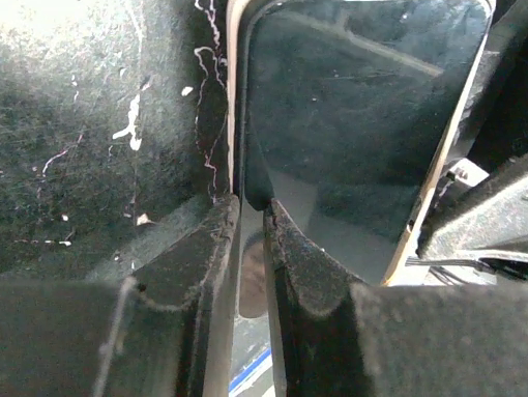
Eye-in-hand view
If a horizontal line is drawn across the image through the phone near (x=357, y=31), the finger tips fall below it.
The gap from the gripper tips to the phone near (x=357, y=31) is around 2.6in.
